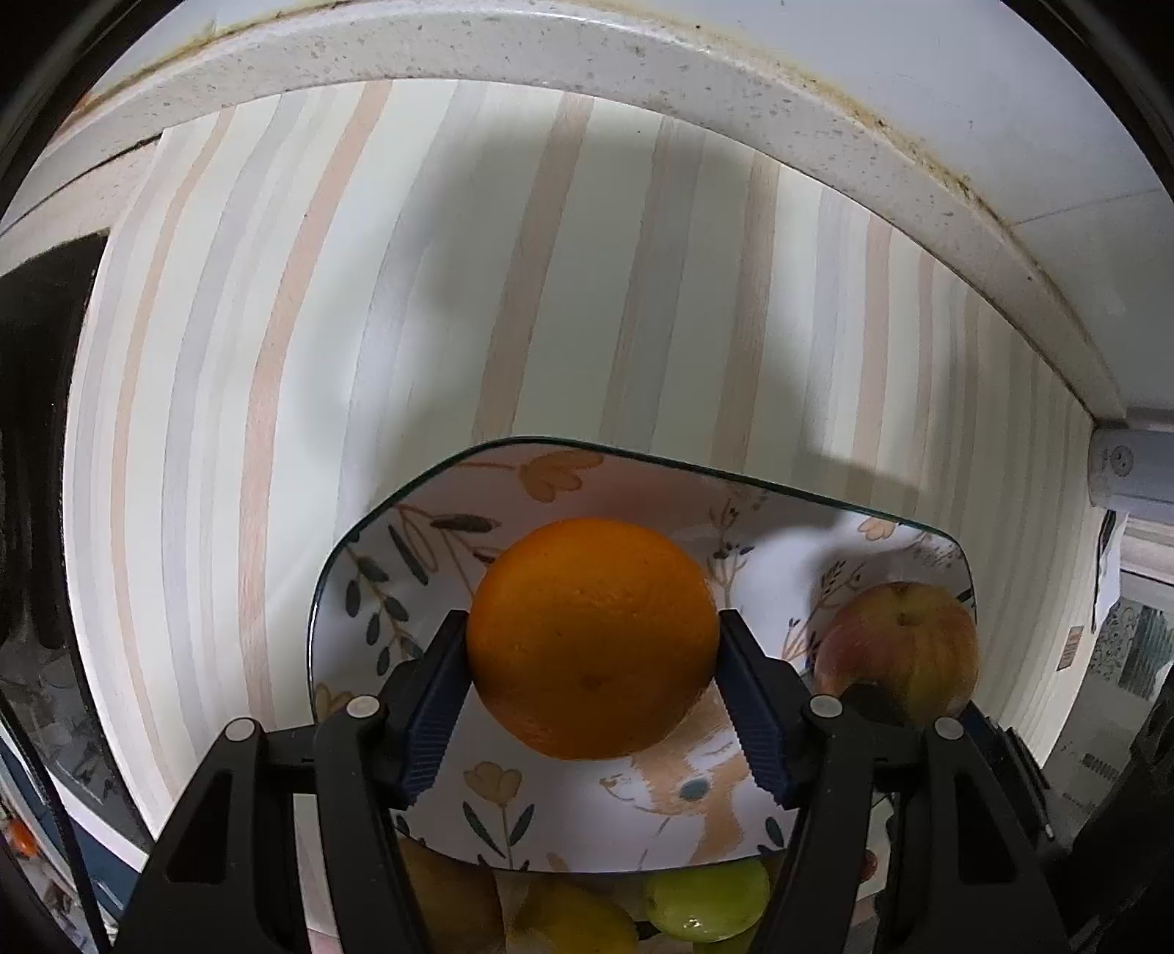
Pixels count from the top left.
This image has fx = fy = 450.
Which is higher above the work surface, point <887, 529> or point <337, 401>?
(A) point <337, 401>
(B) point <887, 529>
B
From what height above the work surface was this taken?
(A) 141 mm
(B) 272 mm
A
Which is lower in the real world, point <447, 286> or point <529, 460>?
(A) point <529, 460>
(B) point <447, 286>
B
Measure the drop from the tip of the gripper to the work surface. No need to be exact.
17 mm
